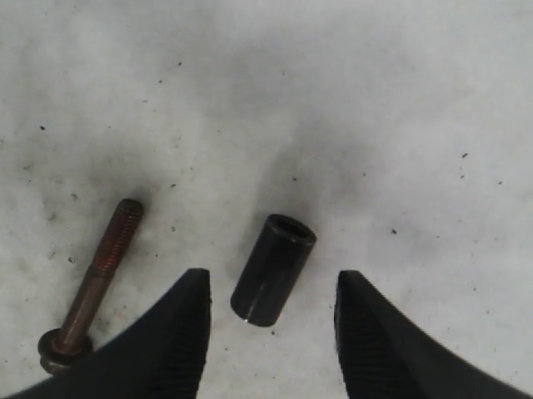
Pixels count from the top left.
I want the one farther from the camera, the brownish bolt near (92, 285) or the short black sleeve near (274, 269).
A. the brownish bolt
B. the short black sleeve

A

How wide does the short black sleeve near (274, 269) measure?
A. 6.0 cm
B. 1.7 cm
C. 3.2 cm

B

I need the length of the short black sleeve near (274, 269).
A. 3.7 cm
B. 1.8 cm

A

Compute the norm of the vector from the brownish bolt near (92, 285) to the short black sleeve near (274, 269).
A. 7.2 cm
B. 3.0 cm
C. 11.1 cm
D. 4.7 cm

A

